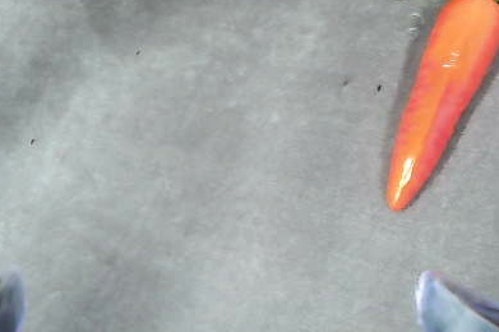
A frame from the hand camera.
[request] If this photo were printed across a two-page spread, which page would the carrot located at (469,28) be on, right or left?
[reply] Right
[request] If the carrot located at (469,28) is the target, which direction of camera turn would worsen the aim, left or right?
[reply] Left
